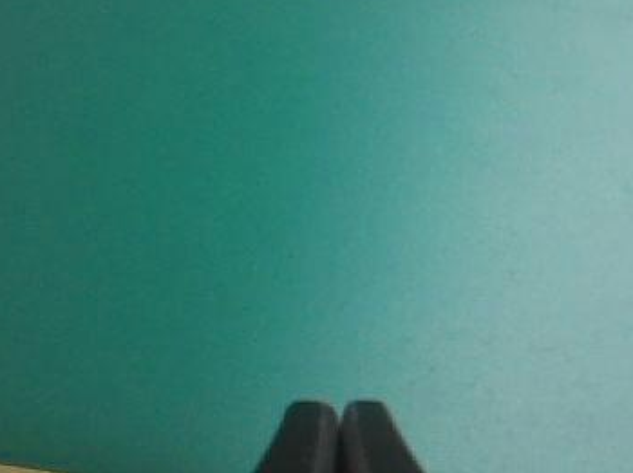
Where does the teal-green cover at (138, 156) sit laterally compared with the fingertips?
9.1 centimeters to the left.
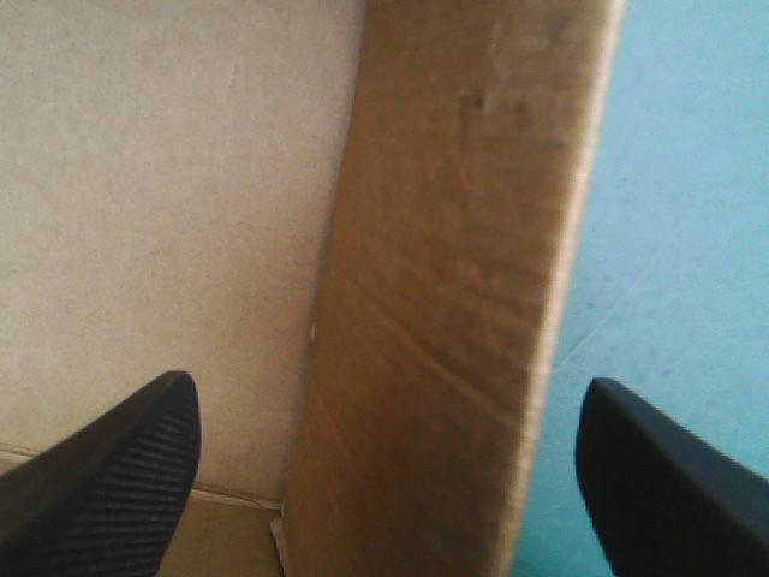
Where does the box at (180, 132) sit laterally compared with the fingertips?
6.1 centimeters to the left.
